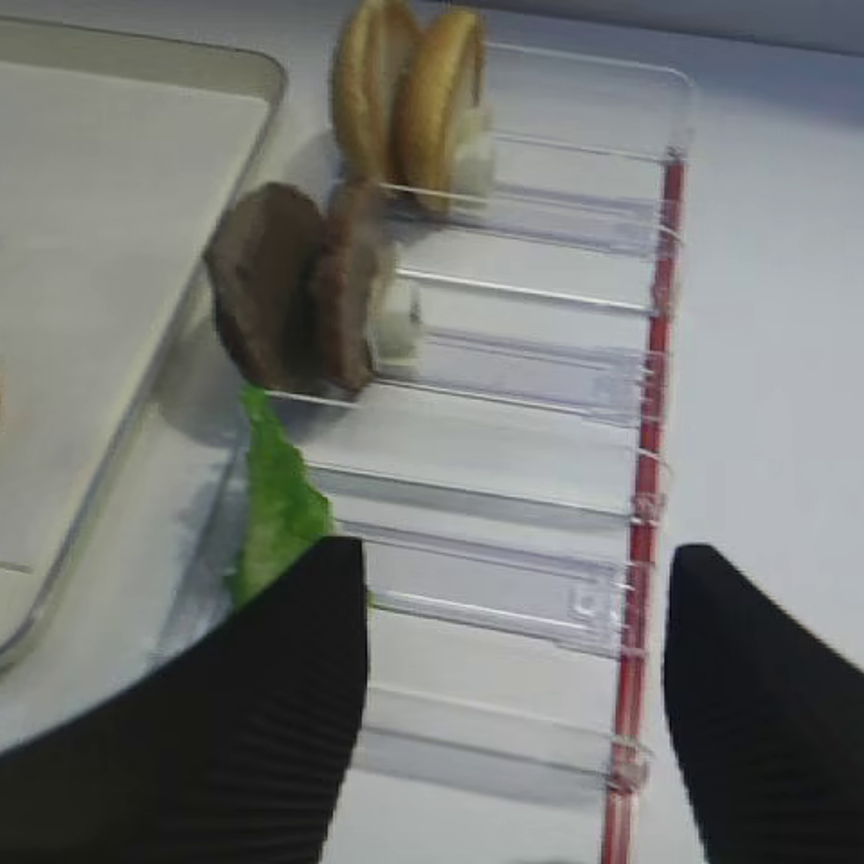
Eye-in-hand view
(1) What is the separation between the fingertips and the lettuce leaf seen at (290, 513)? Use m. Number only.
Solution: 0.182
(2) can u tell if the red strip seen at (641, 548) is left or right of gripper
Solution: right
(3) For this image, determine the depth of the red strip seen at (641, 548). Use m. Number only.
Solution: 0.377
